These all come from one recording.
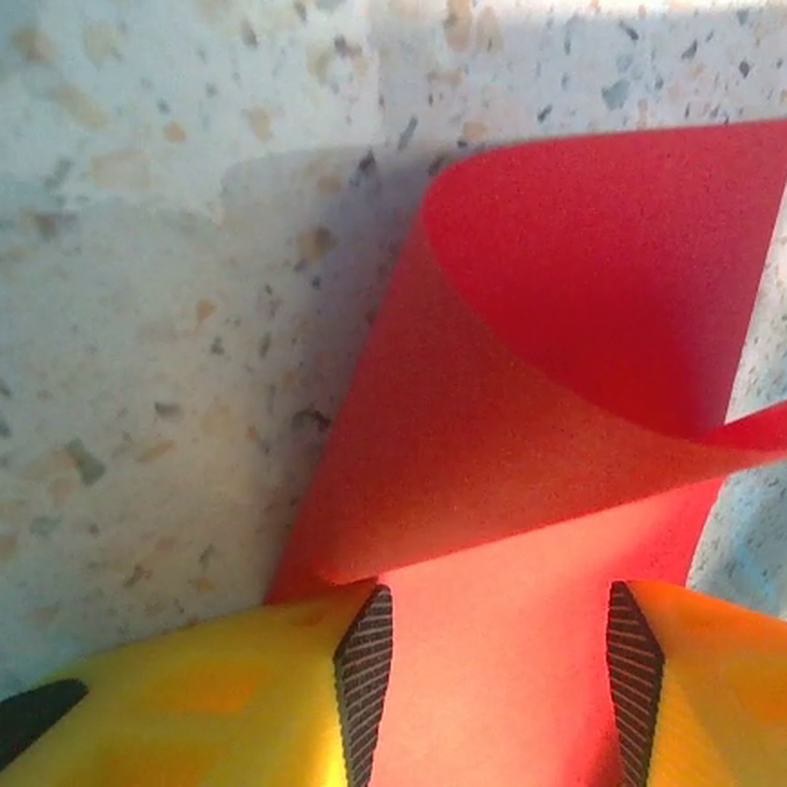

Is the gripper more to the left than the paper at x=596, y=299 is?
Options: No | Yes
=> Yes
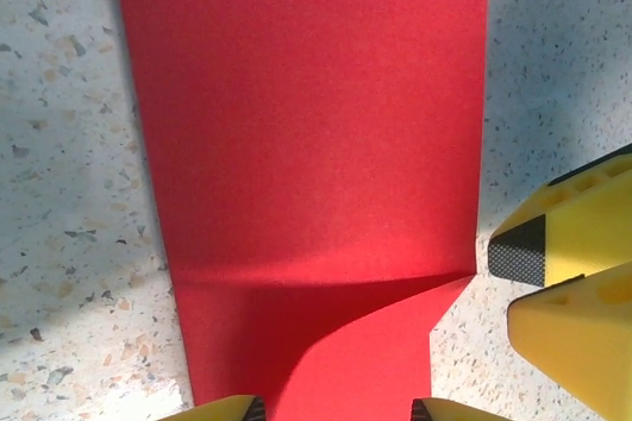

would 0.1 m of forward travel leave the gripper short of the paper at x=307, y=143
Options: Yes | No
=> No
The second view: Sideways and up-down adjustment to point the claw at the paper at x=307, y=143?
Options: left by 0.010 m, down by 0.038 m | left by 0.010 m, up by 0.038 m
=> left by 0.010 m, up by 0.038 m
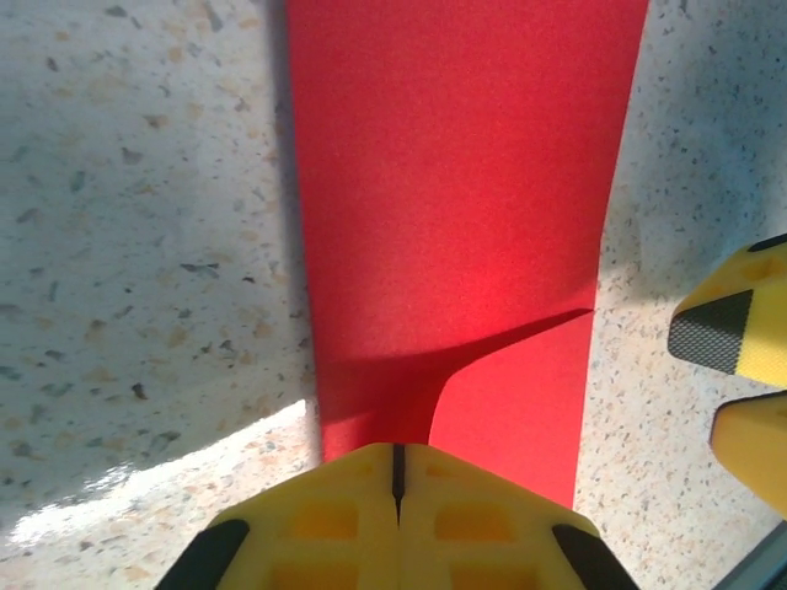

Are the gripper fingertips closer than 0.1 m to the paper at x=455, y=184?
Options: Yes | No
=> Yes
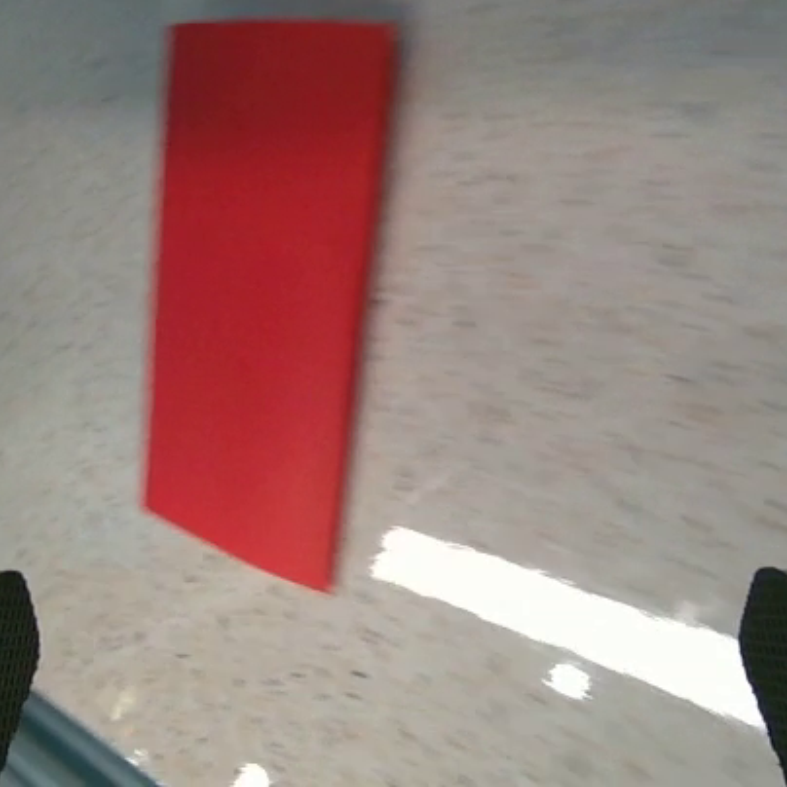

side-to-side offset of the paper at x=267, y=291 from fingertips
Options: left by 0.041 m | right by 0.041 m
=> left by 0.041 m
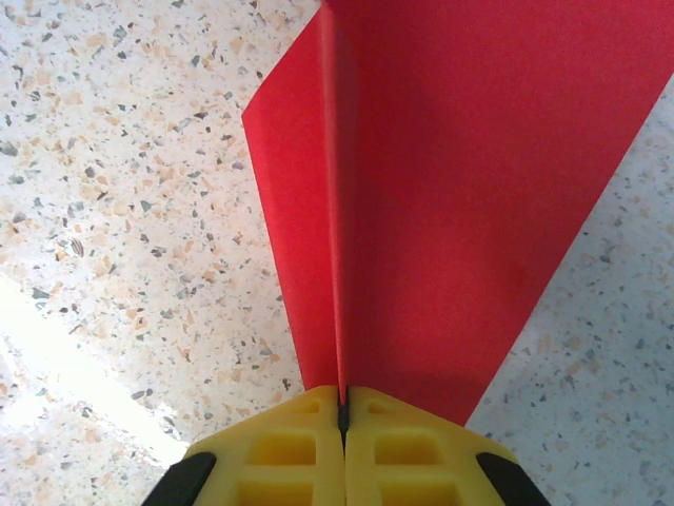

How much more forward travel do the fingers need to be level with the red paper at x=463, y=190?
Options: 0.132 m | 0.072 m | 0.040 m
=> 0.040 m
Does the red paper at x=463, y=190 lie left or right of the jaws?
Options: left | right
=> right
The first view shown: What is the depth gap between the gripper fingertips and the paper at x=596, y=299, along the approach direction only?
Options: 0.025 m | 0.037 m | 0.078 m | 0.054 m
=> 0.025 m
